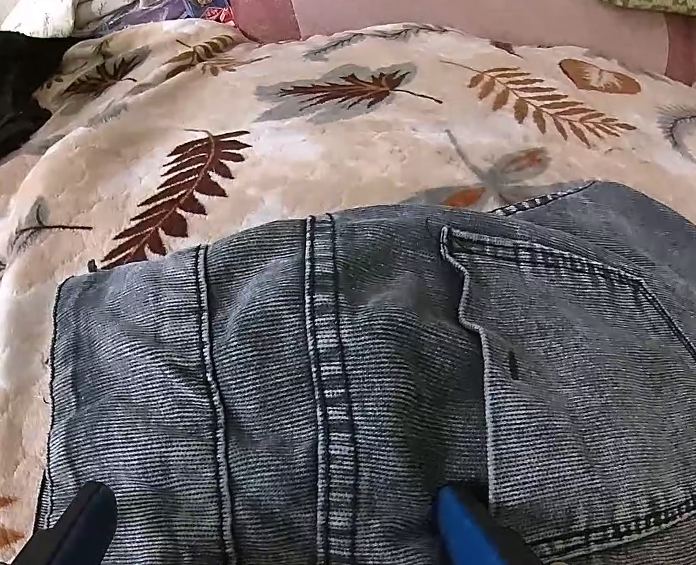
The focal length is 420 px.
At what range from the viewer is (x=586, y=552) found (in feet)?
0.274

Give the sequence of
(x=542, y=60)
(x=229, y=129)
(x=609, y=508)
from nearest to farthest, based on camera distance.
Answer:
(x=609, y=508) → (x=229, y=129) → (x=542, y=60)

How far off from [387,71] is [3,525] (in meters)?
0.421

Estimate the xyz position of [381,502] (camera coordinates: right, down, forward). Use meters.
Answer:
(0.010, 0.053, 0.093)

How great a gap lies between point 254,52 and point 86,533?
0.518 m

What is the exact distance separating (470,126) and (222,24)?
0.428 m

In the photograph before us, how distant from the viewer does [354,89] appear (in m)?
0.325

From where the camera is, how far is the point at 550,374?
4.55 inches

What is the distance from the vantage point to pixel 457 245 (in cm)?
14.1

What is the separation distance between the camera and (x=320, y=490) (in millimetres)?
94

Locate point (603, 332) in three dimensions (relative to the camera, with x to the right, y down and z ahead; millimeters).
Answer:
(93, 12, 131)

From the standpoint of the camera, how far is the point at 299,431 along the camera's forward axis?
0.103 metres

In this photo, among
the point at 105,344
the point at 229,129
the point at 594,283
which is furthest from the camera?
the point at 229,129

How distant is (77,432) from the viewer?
0.105m

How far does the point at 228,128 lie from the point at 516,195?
204 millimetres

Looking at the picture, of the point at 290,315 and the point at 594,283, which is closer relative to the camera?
the point at 290,315

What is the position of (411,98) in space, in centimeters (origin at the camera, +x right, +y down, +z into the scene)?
(5.5, -14.7, 30.9)

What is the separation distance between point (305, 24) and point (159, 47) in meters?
0.194

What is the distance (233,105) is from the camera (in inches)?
12.78

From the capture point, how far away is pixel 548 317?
0.129 meters

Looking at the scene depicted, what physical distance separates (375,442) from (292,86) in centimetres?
32.9

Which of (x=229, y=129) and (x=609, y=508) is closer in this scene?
(x=609, y=508)

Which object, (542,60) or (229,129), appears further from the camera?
(542,60)
